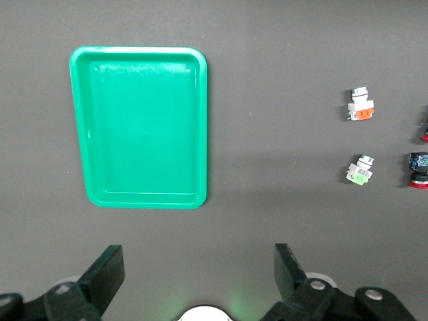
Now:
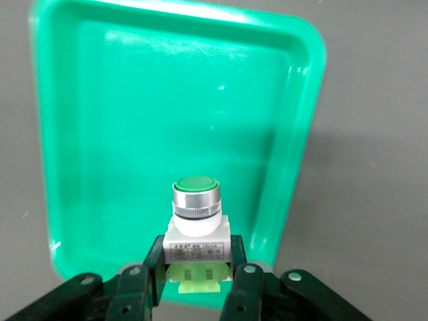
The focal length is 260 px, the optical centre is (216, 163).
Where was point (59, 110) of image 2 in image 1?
[83, 106]
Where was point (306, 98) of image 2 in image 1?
[202, 83]
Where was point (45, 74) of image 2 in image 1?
[75, 89]
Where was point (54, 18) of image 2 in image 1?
[78, 62]
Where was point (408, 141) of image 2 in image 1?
[265, 99]
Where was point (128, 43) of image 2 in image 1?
[113, 69]
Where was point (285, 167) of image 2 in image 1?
[200, 120]
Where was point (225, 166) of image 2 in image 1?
[173, 127]
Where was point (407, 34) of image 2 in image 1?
[248, 47]
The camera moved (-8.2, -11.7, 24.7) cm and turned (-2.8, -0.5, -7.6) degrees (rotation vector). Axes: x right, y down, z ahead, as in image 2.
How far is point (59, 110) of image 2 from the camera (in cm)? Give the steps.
Match in image 1: (83, 106)
Lens distortion: small
Corrected for the turn = (83, 106) rotated by (2.8, 0.5, 7.6) degrees = (94, 76)
Disparity in x = 94 - 59 = 35 px
Pixels from centre = 94 - 216 = -122 px
Depth = (focal length * move right - pixels from centre * move ahead) / disparity = (260 * (-8.2) - (-122) * 24.7) / 35 = (-2132 - (-3013.4)) / 35 = 881.4 / 35 = 25.2 cm
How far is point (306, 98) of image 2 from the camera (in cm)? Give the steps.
Match in image 1: (202, 83)
Lens distortion: small
Corrected for the turn = (202, 83) rotated by (2.8, 0.5, 7.6) degrees = (216, 68)
Disparity in x = 216 - 306 = -90 px
Pixels from centre = 216 - 216 = 0 px
Depth = (focal length * move right - pixels from centre * move ahead) / disparity = (260 * (-8.2) - 0 * 24.7) / (-90) = (-2132 - 0) / (-90) = -2132 / (-90) = 23.7 cm
